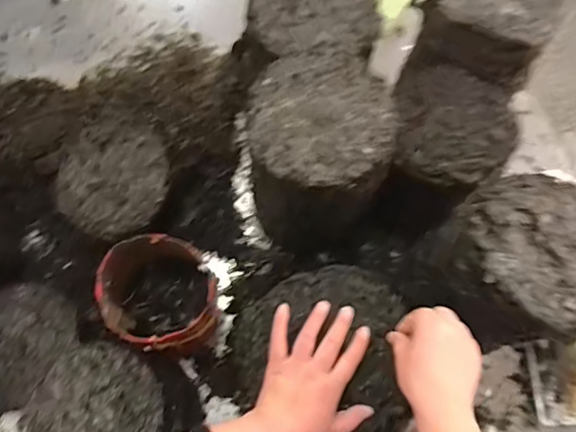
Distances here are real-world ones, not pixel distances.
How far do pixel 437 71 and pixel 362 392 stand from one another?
0.505m

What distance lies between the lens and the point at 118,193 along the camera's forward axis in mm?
812

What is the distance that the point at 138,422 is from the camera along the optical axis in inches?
25.59

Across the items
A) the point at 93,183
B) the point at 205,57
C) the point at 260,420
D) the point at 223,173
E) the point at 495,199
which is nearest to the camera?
the point at 260,420

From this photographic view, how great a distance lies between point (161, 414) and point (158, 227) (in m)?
0.343

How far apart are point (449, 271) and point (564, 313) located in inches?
5.29

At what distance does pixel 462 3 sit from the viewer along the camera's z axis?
753 millimetres

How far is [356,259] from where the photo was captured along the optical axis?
91.7cm

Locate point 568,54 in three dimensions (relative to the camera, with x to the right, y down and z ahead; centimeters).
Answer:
(102.4, -58.9, 181.2)

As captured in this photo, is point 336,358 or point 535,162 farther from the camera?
point 535,162

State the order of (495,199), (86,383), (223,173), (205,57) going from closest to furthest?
(495,199) → (86,383) → (223,173) → (205,57)

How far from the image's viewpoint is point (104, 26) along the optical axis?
1041 millimetres

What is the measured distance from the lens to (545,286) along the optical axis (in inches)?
22.45

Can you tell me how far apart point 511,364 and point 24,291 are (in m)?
0.840

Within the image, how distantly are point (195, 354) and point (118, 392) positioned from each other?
0.586ft

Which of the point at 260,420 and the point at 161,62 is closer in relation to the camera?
the point at 260,420

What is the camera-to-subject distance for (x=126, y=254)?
78.8 centimetres

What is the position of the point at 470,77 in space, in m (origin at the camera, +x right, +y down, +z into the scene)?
(0.290, -0.220, 0.784)

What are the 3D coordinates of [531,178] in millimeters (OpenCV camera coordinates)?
(306, -47, 620)

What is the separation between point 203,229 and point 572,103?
1577 mm

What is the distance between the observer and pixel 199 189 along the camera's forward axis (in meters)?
0.918

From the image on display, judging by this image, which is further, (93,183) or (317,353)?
(93,183)

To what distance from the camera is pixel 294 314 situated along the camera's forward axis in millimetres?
589
